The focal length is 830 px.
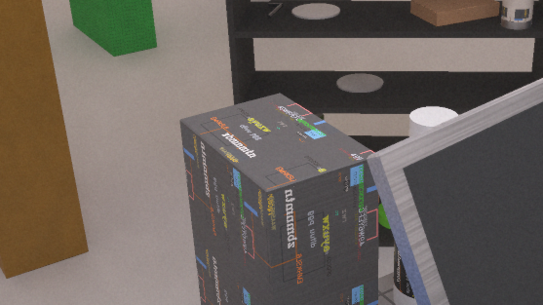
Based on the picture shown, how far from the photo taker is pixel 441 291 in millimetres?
321

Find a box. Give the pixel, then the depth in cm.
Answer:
(286,255), 39.8 cm

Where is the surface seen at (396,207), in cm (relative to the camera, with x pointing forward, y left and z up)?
(31.5, -4.8, -2.1)

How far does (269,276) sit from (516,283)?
0.392ft

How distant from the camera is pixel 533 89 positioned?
0.366 m

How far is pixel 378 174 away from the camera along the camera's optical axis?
1.040ft

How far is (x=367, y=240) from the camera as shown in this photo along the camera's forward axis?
0.422 m

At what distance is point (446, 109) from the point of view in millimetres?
509

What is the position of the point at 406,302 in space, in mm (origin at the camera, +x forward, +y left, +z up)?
(545, -90, -100)

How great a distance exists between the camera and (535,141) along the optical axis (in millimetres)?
361

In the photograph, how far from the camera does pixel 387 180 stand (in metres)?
0.314

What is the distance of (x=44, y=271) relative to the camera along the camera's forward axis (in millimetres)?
1861
